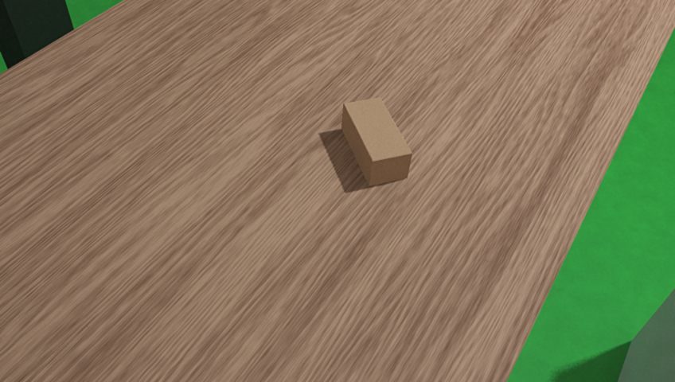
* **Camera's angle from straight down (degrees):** 42
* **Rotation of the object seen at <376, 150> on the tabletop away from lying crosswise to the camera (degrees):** 72
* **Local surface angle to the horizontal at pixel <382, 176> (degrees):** 90
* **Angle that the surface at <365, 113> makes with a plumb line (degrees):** 90
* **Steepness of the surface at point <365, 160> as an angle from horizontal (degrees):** 90
